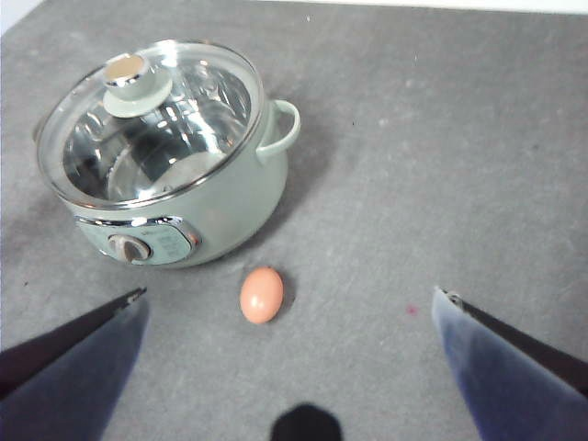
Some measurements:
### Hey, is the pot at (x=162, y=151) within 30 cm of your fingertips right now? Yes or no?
no

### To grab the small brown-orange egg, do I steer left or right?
Left, no doubt.

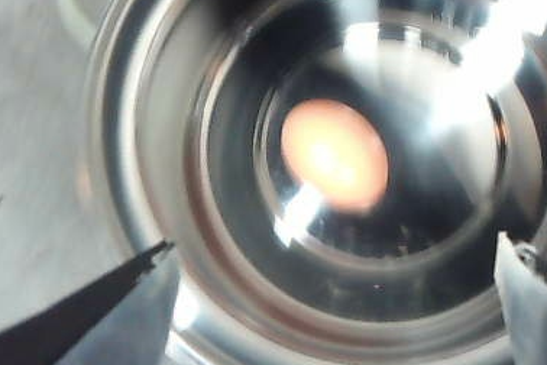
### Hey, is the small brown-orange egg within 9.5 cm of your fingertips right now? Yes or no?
no

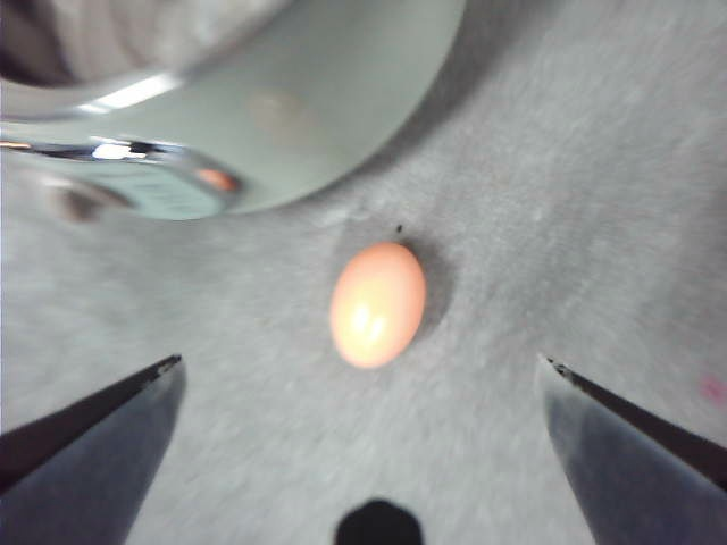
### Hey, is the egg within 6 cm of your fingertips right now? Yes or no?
no

